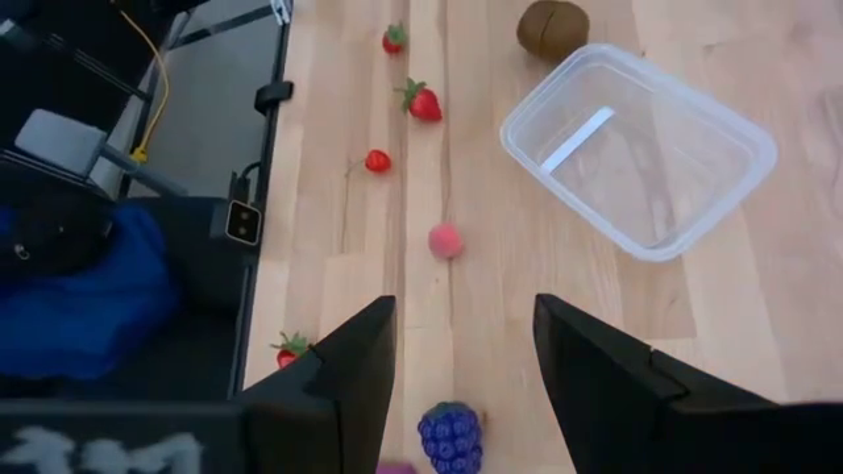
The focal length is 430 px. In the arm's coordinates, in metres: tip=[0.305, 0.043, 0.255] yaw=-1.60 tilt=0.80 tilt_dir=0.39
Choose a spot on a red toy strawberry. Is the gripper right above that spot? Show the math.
Red toy strawberry: at (294, 342)
Going straight down, the gripper lands at: (567, 371)
Gap right in the picture ≈ -0.252 m
Gap up in the picture ≈ 0.030 m
Picture right, in the arm's axes = (cos(yaw), sin(yaw)) = (cos(-1.60), sin(-1.60)) = (-0.029, -1.000)
Picture up, in the arm's axes = (-sin(yaw), cos(yaw)) = (1.000, -0.029)
Move = gap right · picture right + gap up · picture up = -0.252 · (-0.029, -1.000) + 0.030 · (1.000, -0.029) = (0.037, 0.251) m
Target = tip + move = (0.305, 0.043) + (0.037, 0.251) = (0.342, 0.294) m
Length of the move = √(0.037² + 0.251²) = 0.254 m
Lined up (within 0.02 m)? 0.254 ≥ 0.02, so no
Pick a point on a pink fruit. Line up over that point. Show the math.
Pink fruit: at (443, 238)
Going straight down, the gripper lands at: (567, 371)
Gap right in the picture ≈ -0.092 m
Gap up in the picture ≈ 0.115 m
Picture right, in the arm's axes = (cos(yaw), sin(yaw)) = (cos(-1.60), sin(-1.60)) = (-0.029, -1.000)
Picture up, in the arm's axes = (-sin(yaw), cos(yaw)) = (1.000, -0.029)
Move = gap right · picture right + gap up · picture up = -0.092 · (-0.029, -1.000) + 0.115 · (1.000, -0.029) = (0.118, 0.089) m
Target = tip + move = (0.305, 0.043) + (0.118, 0.089) = (0.423, 0.132) m
Length of the move = √(0.118² + 0.089²) = 0.148 m
Already lined up (within 0.02 m)? 0.148 ≥ 0.02, so no
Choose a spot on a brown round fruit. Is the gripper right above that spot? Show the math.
Brown round fruit: at (555, 20)
Going straight down, the gripper lands at: (567, 371)
Gap right in the picture ≈ 0.028 m (measured in the arm's xy plane; from this camera angle, the point appears left of the landing spot)
Gap up in the picture ≈ 0.300 m
Picture right, in the arm's axes = (cos(yaw), sin(yaw)) = (cos(-1.60), sin(-1.60)) = (-0.029, -1.000)
Picture up, in the arm's axes = (-sin(yaw), cos(yaw)) = (1.000, -0.029)
Move = gap right · picture right + gap up · picture up = 0.028 · (-0.029, -1.000) + 0.300 · (1.000, -0.029) = (0.299, -0.037) m
Target = tip + move = (0.305, 0.043) + (0.299, -0.037) = (0.604, 0.006) m
Length of the move = √(0.299² + (-0.037)²) = 0.301 m
Lined up (within 0.02 m)? 0.301 ≥ 0.02, so no
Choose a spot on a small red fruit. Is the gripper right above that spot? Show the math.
Small red fruit: at (378, 163)
Going straight down, the gripper lands at: (567, 371)
Gap right in the picture ≈ -0.162 m
Gap up in the picture ≈ 0.207 m
Picture right, in the arm's axes = (cos(yaw), sin(yaw)) = (cos(-1.60), sin(-1.60)) = (-0.029, -1.000)
Picture up, in the arm's axes = (-sin(yaw), cos(yaw)) = (1.000, -0.029)
Move = gap right · picture right + gap up · picture up = -0.162 · (-0.029, -1.000) + 0.207 · (1.000, -0.029) = (0.212, 0.156) m
Target = tip + move = (0.305, 0.043) + (0.212, 0.156) = (0.517, 0.199) m
Length of the move = √(0.212² + 0.156²) = 0.263 m
Lined up (within 0.02 m)? 0.263 ≥ 0.02, so no
